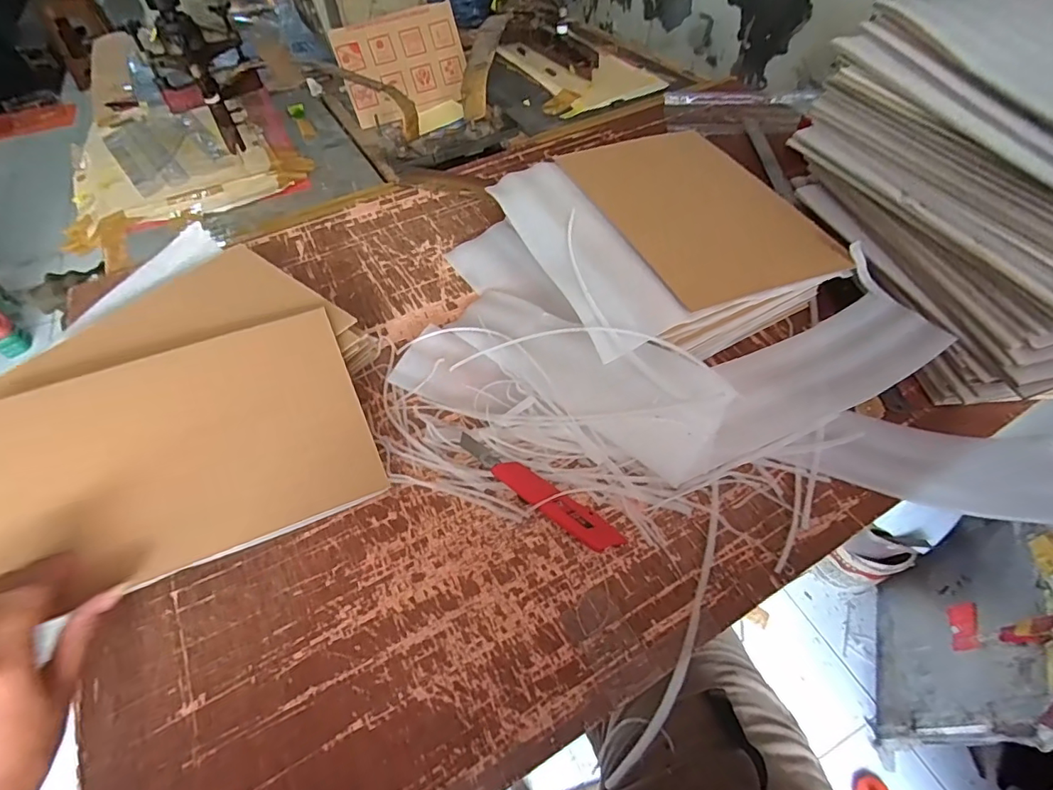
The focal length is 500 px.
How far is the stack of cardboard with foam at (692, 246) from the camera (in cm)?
63.1
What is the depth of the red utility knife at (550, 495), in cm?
46.4
